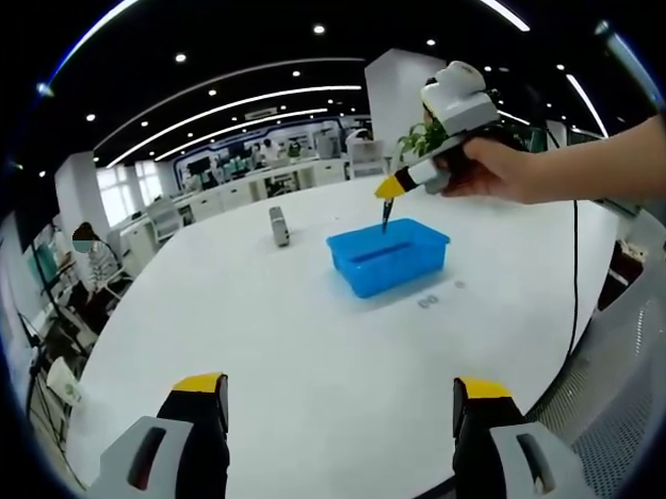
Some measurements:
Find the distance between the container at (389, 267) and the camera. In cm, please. Around 29 cm.
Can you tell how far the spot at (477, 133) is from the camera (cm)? I'd estimate 17 cm.
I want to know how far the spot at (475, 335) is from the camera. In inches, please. I'd say 8 in.
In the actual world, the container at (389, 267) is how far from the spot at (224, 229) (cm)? The distance is about 66 cm.
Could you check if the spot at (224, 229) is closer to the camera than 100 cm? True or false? True
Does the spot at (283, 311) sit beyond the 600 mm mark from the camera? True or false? False
